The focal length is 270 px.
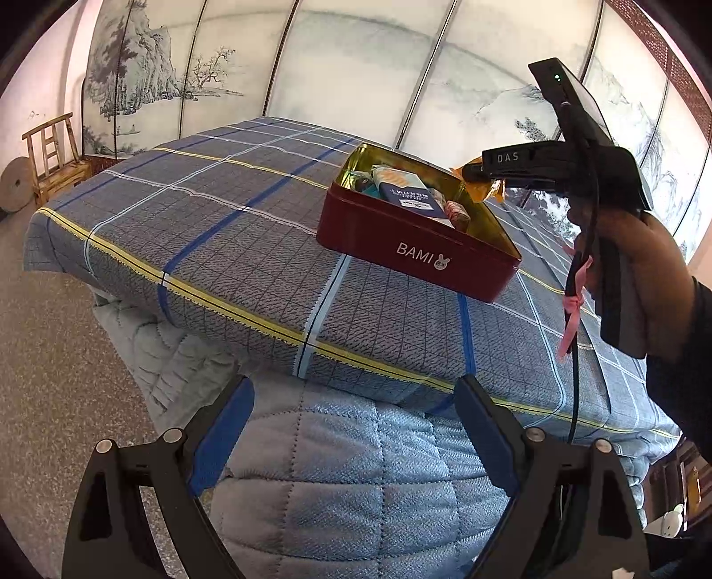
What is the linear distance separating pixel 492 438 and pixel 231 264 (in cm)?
17.5

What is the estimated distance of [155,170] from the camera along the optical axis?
0.810 feet

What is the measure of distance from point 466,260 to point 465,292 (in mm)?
34

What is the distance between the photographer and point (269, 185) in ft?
0.903

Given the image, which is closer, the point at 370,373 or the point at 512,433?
the point at 512,433

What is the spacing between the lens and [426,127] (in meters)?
0.744

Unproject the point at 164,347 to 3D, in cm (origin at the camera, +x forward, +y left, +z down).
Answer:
(22.4, 19.0, 4.5)

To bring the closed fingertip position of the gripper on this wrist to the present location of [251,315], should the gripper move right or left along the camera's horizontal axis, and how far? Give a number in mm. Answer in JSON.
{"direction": "left", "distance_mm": 60}

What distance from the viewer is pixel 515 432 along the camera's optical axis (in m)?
0.068

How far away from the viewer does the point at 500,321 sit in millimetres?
219

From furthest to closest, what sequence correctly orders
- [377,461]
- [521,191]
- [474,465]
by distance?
[521,191]
[474,465]
[377,461]

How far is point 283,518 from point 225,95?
1.230 m

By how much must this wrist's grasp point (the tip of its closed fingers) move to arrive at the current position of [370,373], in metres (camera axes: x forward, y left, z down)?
(0.031, -0.010, 0.008)

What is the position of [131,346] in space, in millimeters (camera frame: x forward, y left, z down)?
(235, 256, 50)

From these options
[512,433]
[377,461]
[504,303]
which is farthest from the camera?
[504,303]

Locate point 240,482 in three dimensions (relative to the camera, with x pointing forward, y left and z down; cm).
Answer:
(12.1, 6.4, 10.1)

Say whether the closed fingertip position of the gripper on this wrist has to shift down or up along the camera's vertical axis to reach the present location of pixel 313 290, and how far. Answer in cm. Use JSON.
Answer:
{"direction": "up", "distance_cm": 4.3}

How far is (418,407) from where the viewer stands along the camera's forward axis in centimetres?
17.8

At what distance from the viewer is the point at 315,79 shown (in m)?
0.686

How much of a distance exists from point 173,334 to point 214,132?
17.15 inches

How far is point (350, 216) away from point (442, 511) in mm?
208

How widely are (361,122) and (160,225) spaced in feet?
2.710

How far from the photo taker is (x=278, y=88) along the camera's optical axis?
2.353 feet

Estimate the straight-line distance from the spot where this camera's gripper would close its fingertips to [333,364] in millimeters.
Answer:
32

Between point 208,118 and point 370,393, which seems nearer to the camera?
point 370,393

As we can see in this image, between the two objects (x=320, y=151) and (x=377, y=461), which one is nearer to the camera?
(x=377, y=461)

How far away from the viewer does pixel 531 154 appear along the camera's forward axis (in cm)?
13.3
